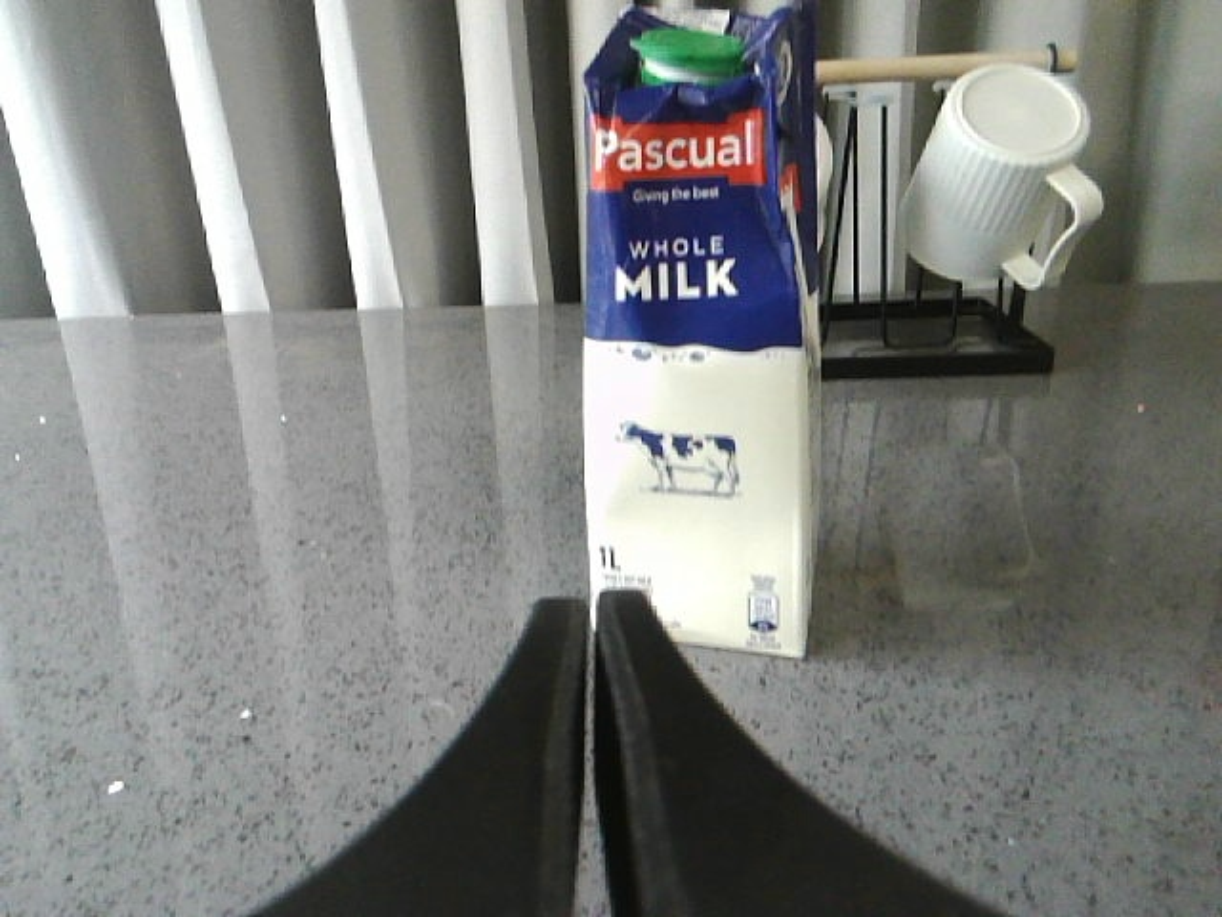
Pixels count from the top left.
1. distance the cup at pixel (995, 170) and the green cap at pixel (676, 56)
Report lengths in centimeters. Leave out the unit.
30
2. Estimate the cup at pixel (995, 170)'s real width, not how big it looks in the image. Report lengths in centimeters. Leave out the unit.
10
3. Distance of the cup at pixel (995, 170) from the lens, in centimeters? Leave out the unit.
50
